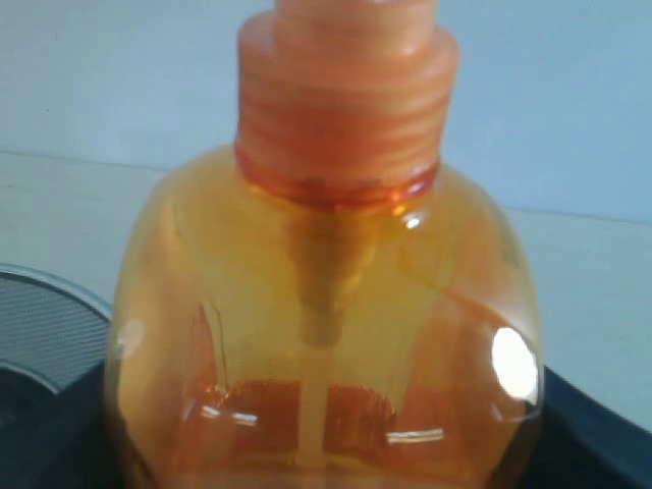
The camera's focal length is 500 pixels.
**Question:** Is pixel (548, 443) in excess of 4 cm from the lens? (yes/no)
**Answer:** yes

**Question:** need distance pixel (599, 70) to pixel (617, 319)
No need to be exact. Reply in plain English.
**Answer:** 19 cm

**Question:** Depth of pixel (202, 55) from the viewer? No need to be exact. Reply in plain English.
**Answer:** That's 34 cm.

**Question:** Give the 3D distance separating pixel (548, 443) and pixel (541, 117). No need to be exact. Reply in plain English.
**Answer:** Roughly 38 cm in a straight line.

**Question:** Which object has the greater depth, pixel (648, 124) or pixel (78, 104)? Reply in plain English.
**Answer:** Pixel (648, 124) is further away.

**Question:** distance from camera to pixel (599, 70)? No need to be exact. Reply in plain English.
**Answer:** I'd estimate 38 cm.

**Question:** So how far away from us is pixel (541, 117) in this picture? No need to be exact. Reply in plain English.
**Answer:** About 40 cm.

